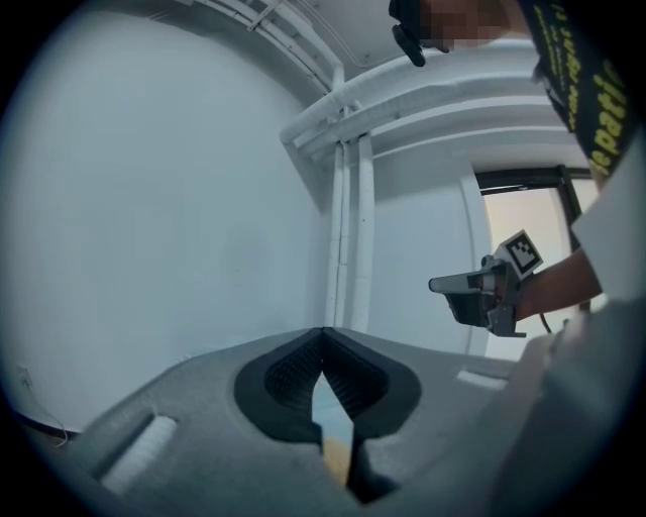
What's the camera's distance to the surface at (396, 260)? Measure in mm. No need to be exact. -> 901 mm
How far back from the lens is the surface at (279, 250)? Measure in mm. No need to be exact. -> 979 mm
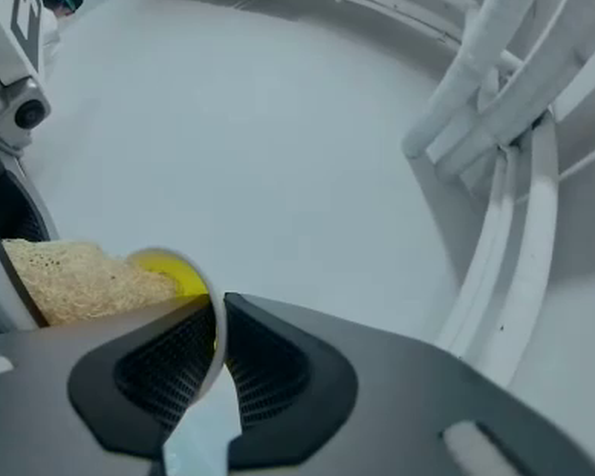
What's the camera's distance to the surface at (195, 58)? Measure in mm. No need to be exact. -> 1096 mm
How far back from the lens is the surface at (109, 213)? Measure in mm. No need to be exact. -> 857 mm
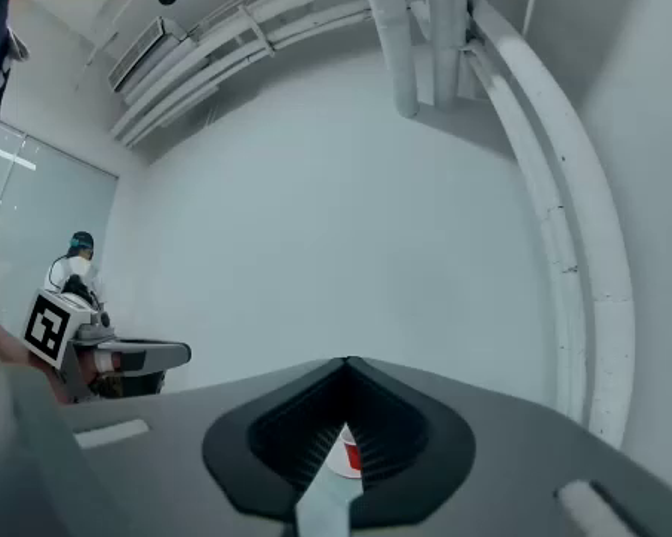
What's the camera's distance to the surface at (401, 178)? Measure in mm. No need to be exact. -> 969 mm
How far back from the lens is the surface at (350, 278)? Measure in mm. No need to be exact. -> 1000 mm
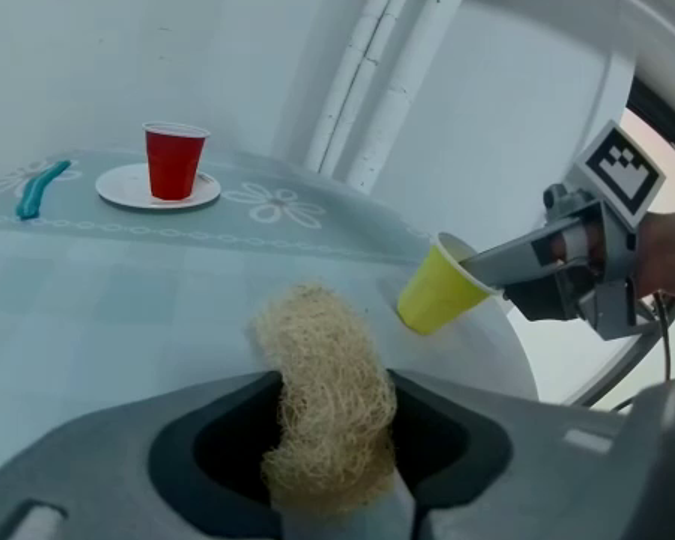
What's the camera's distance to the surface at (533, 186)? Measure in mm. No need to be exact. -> 600 mm
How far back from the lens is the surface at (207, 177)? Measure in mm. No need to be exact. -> 287 mm
